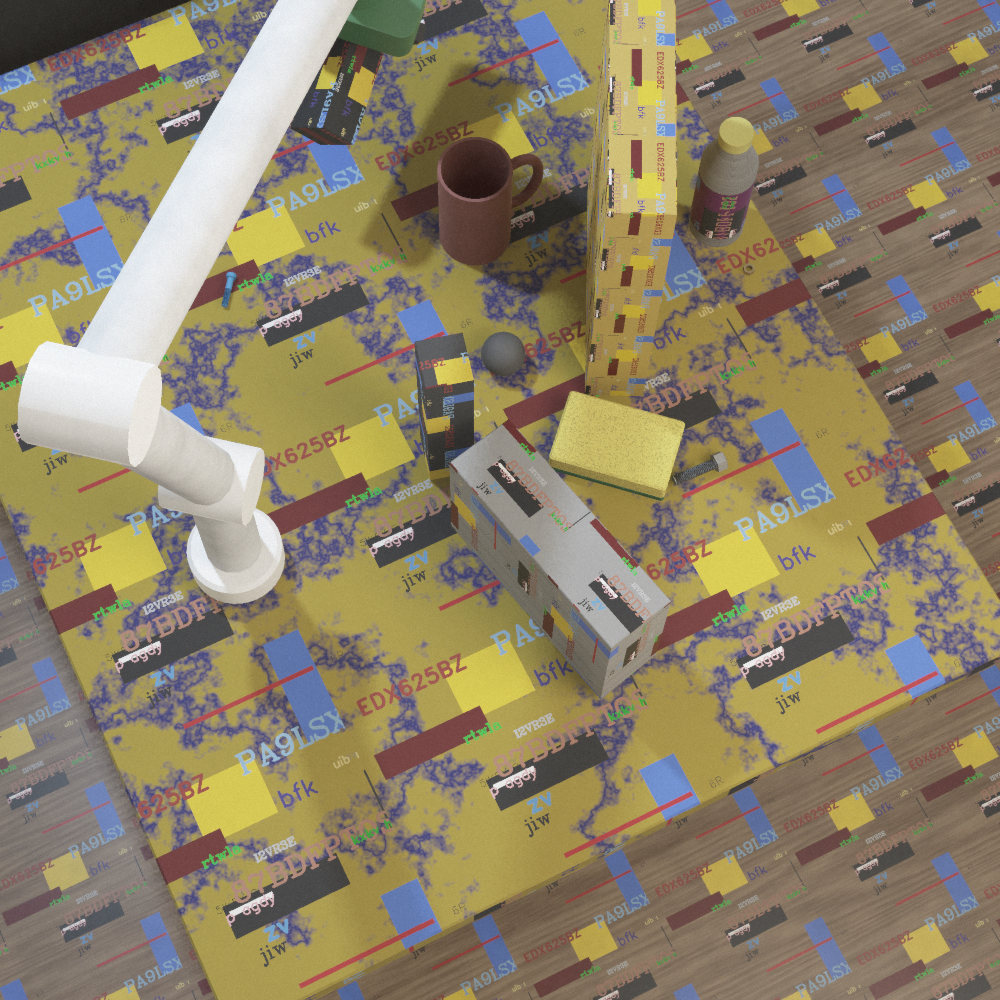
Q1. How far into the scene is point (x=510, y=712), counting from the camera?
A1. 1.67m.

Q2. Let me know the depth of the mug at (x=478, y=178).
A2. 1.81m.

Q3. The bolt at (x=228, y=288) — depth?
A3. 1.81m.

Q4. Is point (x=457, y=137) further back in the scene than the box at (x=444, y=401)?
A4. Yes.

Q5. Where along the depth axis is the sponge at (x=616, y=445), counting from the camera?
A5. 1.74m.

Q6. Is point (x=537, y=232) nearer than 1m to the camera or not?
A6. No.

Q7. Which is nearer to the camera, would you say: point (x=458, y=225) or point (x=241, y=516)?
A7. Point (x=241, y=516).

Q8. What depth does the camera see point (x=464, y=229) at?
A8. 1.77m.

